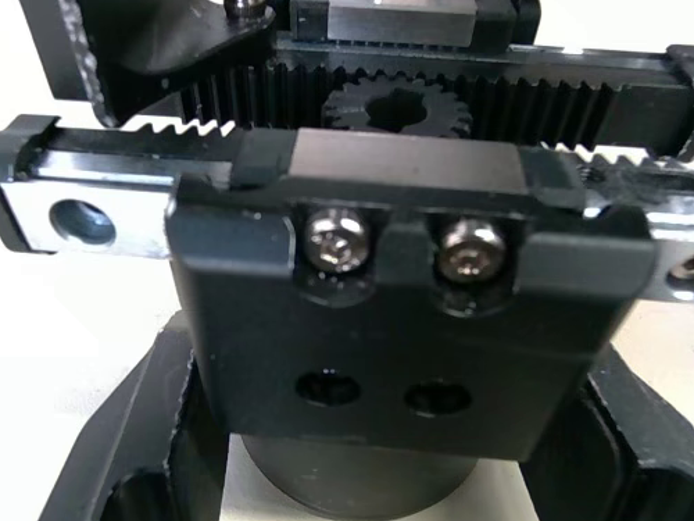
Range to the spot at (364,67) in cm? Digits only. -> 6.8
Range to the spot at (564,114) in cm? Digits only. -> 6.9
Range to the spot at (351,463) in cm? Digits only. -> 7.5
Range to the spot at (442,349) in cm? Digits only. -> 5.1
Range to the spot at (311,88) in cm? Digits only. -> 6.8
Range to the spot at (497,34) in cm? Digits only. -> 6.8
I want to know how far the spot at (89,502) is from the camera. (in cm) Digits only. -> 5.3
